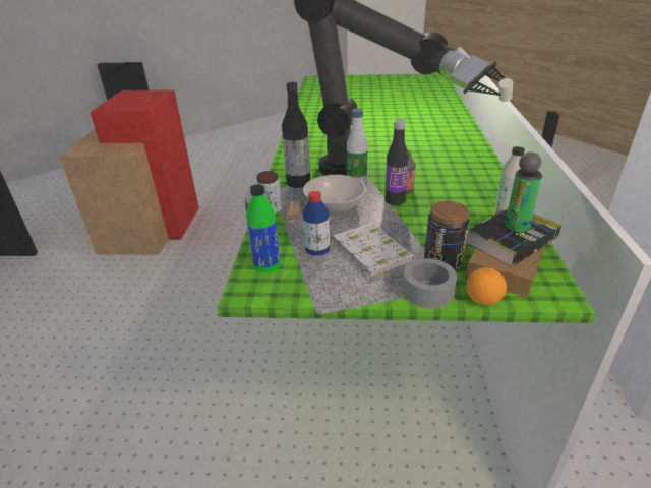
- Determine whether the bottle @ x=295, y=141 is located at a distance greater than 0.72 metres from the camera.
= yes
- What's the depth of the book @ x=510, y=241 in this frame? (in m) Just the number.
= 0.99
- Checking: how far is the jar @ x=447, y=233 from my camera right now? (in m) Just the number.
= 0.98
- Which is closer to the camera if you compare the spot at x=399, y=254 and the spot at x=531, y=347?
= spot at x=399, y=254
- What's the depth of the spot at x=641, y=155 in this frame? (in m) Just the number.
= 1.68
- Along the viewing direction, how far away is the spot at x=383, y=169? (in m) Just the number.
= 1.50
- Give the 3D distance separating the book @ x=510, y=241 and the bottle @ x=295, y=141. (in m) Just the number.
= 0.65
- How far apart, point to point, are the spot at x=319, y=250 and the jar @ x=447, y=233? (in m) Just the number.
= 0.30
